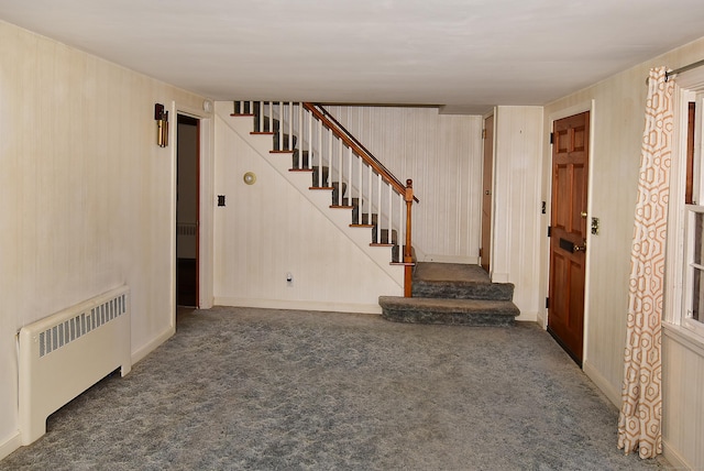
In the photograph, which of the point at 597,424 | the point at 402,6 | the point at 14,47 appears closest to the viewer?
the point at 402,6

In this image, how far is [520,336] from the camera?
5.50m

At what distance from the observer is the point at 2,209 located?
2.93 metres

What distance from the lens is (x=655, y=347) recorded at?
120 inches

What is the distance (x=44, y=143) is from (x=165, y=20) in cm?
115

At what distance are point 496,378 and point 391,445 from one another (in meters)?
1.44

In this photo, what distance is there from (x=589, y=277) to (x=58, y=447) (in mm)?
3810

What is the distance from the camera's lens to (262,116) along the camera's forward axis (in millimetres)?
6301

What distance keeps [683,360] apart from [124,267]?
3796mm

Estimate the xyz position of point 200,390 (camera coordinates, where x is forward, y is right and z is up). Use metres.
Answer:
(3.99, -1.07, -1.10)

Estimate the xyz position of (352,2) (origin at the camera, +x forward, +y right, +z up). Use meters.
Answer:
(2.40, 0.00, 0.99)

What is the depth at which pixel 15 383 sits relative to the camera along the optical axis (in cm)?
308

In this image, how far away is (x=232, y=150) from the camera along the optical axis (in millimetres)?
6375

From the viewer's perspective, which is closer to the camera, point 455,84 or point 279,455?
point 279,455

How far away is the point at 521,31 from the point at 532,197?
3468 millimetres

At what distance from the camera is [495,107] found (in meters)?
6.09

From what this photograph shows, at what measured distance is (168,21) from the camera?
9.14ft

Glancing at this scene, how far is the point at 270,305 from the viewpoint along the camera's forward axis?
6457 mm

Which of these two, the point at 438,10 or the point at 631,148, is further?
the point at 631,148

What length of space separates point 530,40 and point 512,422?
7.51ft

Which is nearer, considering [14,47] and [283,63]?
[14,47]

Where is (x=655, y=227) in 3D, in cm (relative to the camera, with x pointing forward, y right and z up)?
(301, 162, 4)

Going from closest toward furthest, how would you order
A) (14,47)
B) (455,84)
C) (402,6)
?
(402,6)
(14,47)
(455,84)
